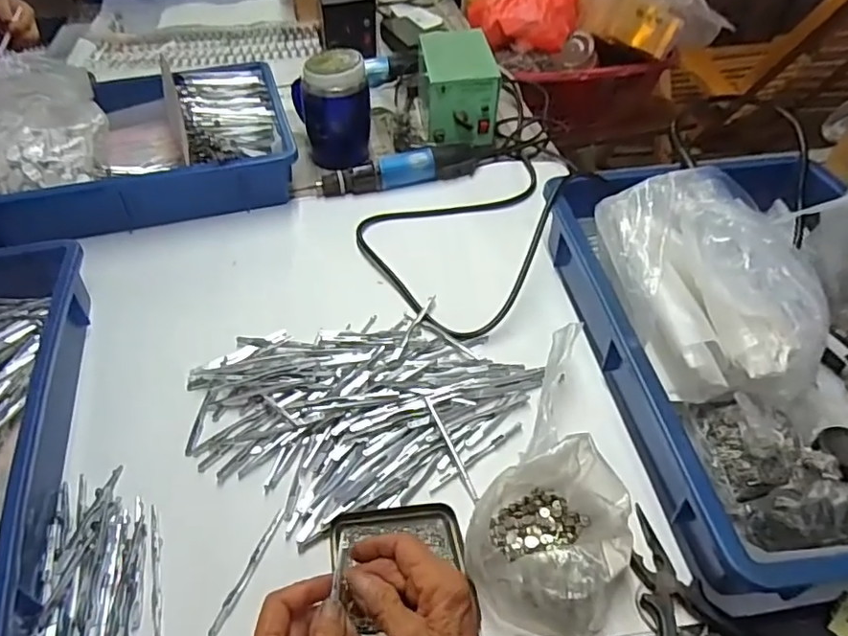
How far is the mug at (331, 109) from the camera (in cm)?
76.3
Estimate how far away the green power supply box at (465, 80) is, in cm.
79.4
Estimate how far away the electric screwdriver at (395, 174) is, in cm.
74.0
